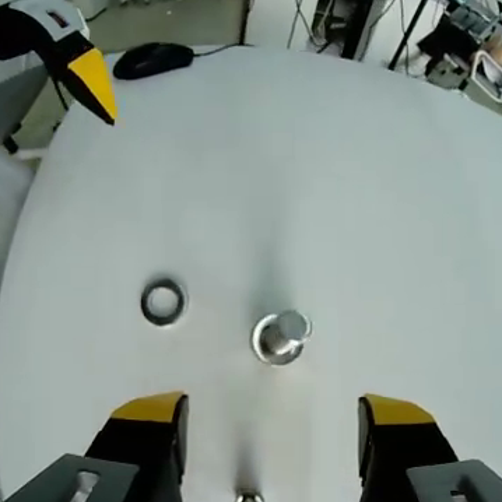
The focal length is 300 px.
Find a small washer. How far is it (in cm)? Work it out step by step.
Location: (162, 301)
Edges: (146, 318), (179, 285)
Size in the image = √((179 − 146)² + (318 − 285)²) = 47 px
Real size ≈ 3.5 cm
Depth = focal length × real size ÷ size in the image = 300 × 3.5 ÷ 47 = 22.3 cm
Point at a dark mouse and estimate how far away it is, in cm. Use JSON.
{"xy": [144, 60], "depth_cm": 29.3}
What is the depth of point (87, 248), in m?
0.220
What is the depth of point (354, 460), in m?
0.181
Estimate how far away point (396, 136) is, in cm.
31.2
